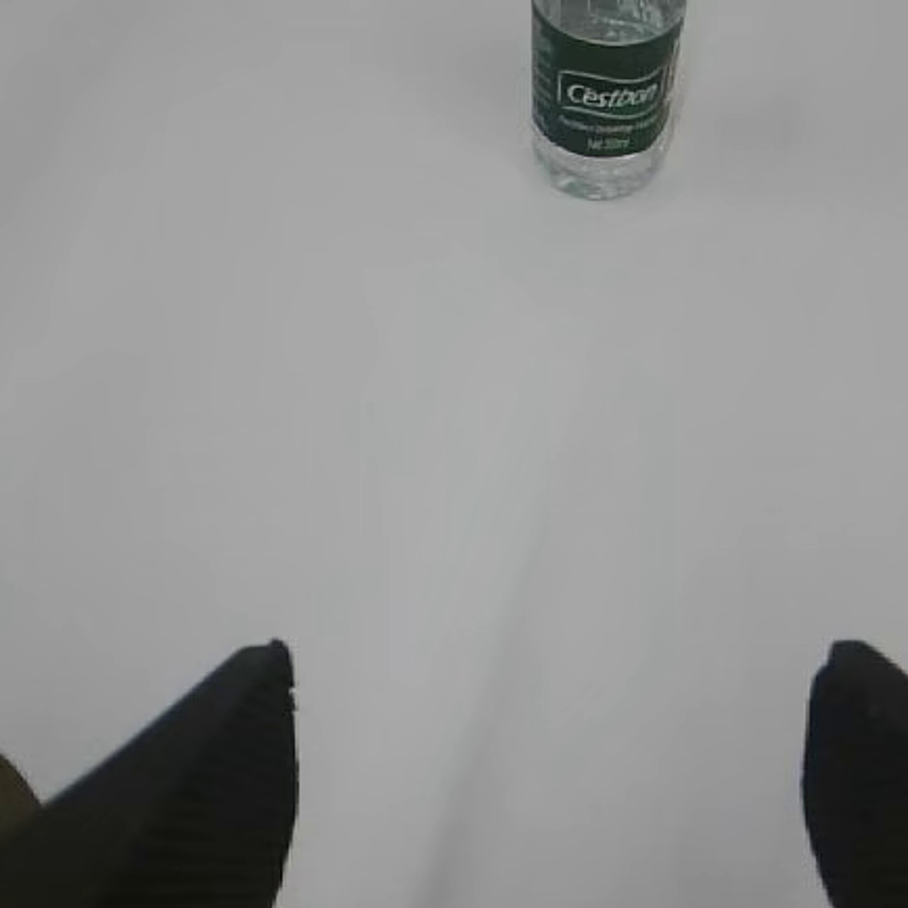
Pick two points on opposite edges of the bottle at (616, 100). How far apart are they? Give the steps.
Actual size ≈ 5.9 cm
Edges: (530, 100), (674, 100)
Apparent size = 674 - 530 = 144 px
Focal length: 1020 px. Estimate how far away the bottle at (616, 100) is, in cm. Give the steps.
Depth = focal length × actual size / apparent size = 1020 × 5.9 / 144 = 41.8 cm
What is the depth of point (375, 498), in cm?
37.4
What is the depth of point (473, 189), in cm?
45.5
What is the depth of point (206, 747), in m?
0.091
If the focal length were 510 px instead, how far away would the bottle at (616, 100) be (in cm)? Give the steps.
Depth = focal length × actual size / apparent size = 510 × 5.9 / 144 = 20.9 cm
